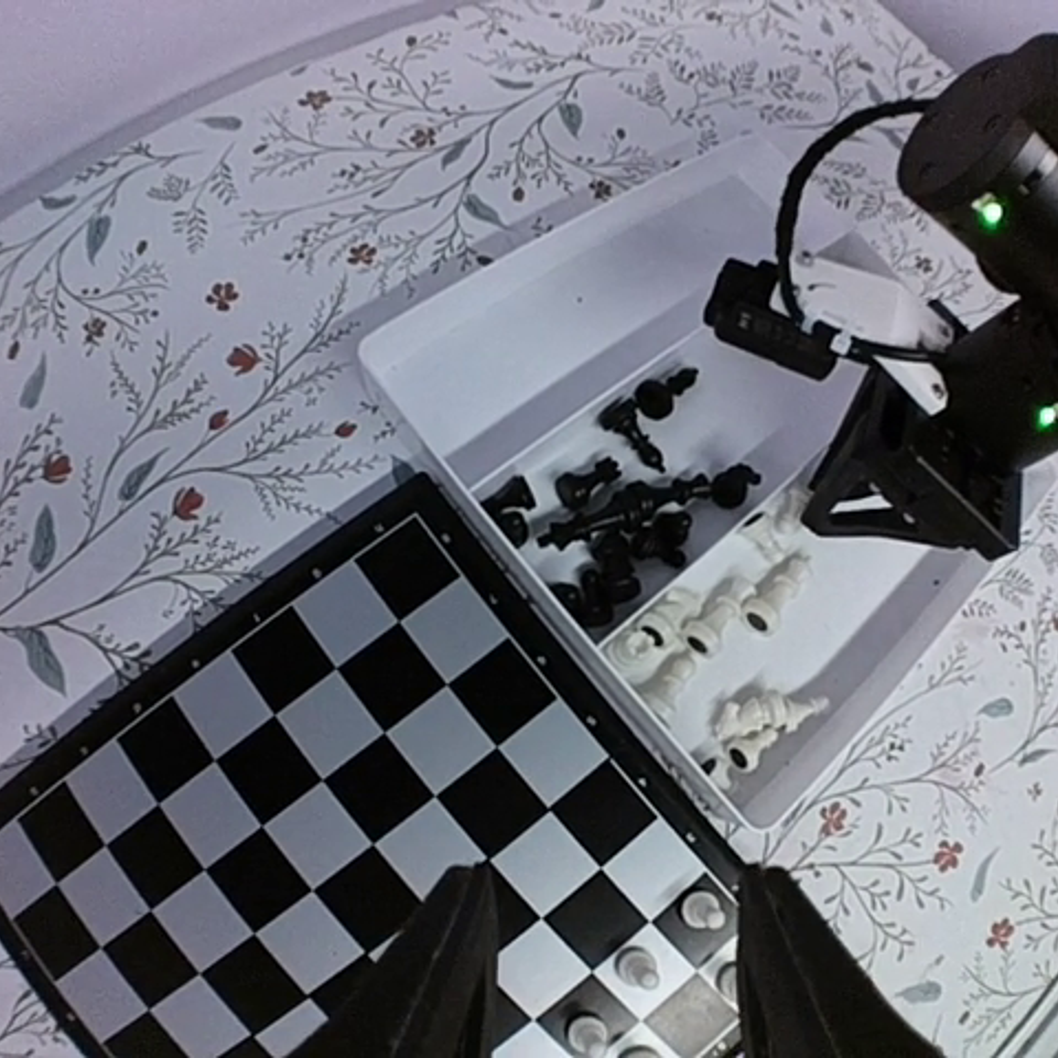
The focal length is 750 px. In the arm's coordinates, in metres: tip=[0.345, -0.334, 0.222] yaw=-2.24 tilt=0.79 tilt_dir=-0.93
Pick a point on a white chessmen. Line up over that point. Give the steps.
White chessmen: pixel (638, 970)
Where the gripper would land: (494, 805)
Error right in the picture ~ 0.057 m
Error up in the picture ~ -0.070 m
Picture right, in the arm's axes = (cos(yaw), sin(yaw)) = (cos(-2.24), sin(-2.24)) = (-0.620, -0.784)
Picture up, in the arm's axes = (-sin(yaw), cos(yaw)) = (0.784, -0.620)
Move = error right * picture right + error up * picture up = 0.057 * (-0.620, -0.784) + (-0.070) * (0.784, -0.620) = (-0.090, -0.001) m
Target = tip + move = (0.345, -0.334) + (-0.090, -0.001) = (0.255, -0.335) m
Distance to move = sqrt((-0.090)**2 + (-0.001)**2) = 0.090 m
Already lined up (within 0.02 m)? 0.090 >= 0.02, so no
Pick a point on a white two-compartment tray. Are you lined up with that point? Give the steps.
White two-compartment tray: pixel (497, 373)
Where the gripper would land: (494, 805)
Error right in the picture ~ -0.005 m
Error up in the picture ~ 0.192 m
Picture right, in the arm's axes = (cos(yaw), sin(yaw)) = (cos(-2.24), sin(-2.24)) = (-0.620, -0.784)
Picture up, in the arm's axes = (-sin(yaw), cos(yaw)) = (0.784, -0.620)
Move = error right * picture right + error up * picture up = -0.005 * (-0.620, -0.784) + 0.192 * (0.784, -0.620) = (0.154, -0.115) m
Target = tip + move = (0.345, -0.334) + (0.154, -0.115) = (0.499, -0.449) m
Distance to move = sqrt(0.154**2 + (-0.115)**2) = 0.192 m
Lined up (within 0.02 m)? 0.192 >= 0.02, so no
